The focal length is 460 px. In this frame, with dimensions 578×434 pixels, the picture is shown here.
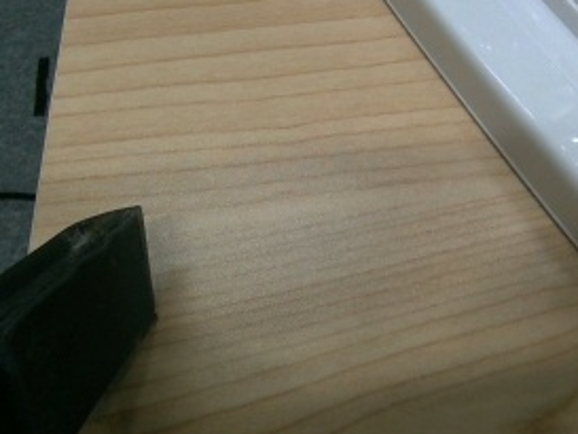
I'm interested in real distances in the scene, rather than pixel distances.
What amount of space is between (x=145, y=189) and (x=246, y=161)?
2.5 cm

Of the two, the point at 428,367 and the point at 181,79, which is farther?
the point at 181,79

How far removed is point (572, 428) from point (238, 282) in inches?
2.84

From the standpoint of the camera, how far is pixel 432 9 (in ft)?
0.379

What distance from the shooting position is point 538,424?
84 mm

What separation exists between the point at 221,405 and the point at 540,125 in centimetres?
9.1

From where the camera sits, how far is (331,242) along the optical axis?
102 mm

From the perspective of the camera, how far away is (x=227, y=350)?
94 millimetres

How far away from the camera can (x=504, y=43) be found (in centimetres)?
11.0

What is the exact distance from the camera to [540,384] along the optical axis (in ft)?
0.284

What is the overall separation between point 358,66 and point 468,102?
1.21 inches

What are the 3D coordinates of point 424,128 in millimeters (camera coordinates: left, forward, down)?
(-34, 112, -22)

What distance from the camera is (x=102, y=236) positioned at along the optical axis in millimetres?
74

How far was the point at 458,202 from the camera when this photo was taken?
10.4cm

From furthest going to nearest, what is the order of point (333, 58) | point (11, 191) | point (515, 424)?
1. point (11, 191)
2. point (333, 58)
3. point (515, 424)

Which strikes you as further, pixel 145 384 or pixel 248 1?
pixel 248 1

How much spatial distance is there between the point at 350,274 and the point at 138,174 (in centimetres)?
5.6

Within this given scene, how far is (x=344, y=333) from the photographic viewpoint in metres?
0.094

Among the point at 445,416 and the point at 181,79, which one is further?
the point at 181,79

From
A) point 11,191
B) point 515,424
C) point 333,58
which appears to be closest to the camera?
point 515,424

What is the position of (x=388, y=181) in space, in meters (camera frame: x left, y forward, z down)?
(-0.024, 0.107, -0.009)

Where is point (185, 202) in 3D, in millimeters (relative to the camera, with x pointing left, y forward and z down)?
(24, 109, -3)

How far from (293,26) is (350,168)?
0.159 feet
